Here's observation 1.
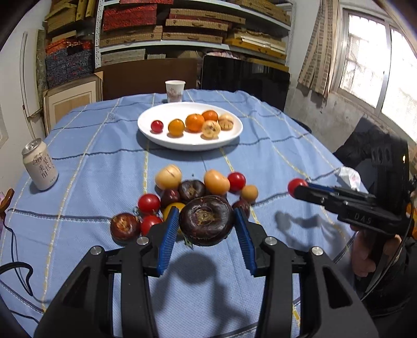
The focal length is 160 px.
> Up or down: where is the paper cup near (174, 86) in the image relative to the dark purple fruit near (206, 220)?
up
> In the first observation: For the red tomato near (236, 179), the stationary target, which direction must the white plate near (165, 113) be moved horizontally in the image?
right
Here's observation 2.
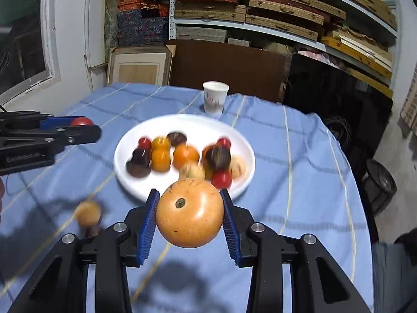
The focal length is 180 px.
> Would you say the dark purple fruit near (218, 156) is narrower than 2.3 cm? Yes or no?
no
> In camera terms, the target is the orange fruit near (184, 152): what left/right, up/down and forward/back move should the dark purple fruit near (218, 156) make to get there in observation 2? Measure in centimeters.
left 5.3 cm, up 0.5 cm, forward 2.7 cm
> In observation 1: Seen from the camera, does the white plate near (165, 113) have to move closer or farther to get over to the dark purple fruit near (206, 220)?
closer
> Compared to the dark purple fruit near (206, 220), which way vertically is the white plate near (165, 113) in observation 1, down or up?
up
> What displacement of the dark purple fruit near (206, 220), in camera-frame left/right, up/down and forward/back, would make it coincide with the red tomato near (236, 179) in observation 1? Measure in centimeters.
right 4.8 cm, up 2.3 cm, forward 13.6 cm
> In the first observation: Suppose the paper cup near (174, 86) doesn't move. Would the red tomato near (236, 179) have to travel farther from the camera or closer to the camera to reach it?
farther
